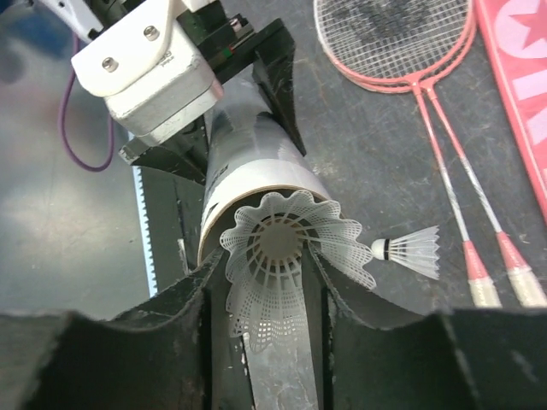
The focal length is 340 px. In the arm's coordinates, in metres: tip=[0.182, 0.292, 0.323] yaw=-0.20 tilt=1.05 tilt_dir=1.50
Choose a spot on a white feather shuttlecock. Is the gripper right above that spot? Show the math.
White feather shuttlecock: at (265, 243)
Spot straight below the gripper: (267, 252)
Error right in the picture ≈ -0.001 m
Error up in the picture ≈ 0.004 m
Picture right, in the arm's axes = (cos(yaw), sin(yaw)) = (cos(-0.20), sin(-0.20)) = (0.980, -0.199)
Picture up, in the arm's axes = (-sin(yaw), cos(yaw)) = (0.199, 0.980)
Move = error right × picture right + error up × picture up = -0.001 × (0.980, -0.199) + 0.004 × (0.199, 0.980) = (0.000, 0.004) m
Goal = tip + move = (0.182, 0.292) + (0.000, 0.004) = (0.182, 0.296) m
Length of the move = √(0.000² + 0.004²) = 0.004 m
Lined up (within 0.02 m)? 0.004 < 0.02, so yes
